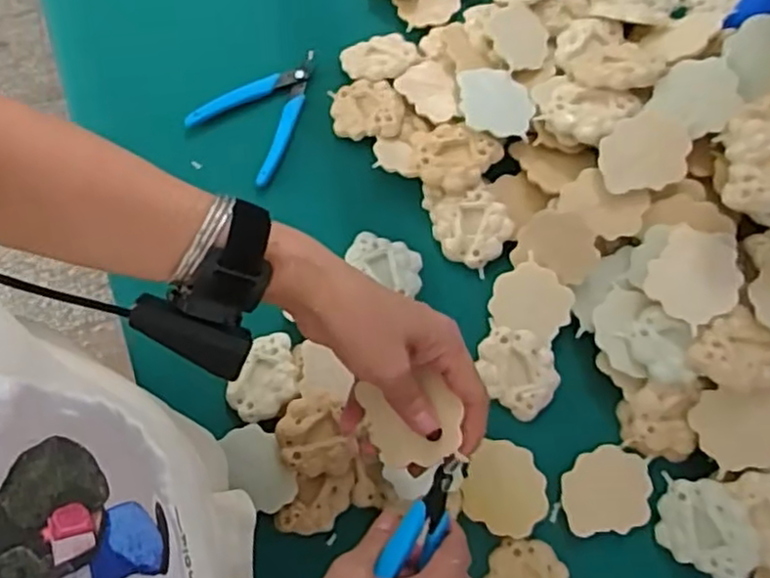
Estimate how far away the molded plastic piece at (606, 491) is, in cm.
47.9
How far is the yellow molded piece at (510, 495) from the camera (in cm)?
48.1
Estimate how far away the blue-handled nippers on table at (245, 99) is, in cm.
58.3
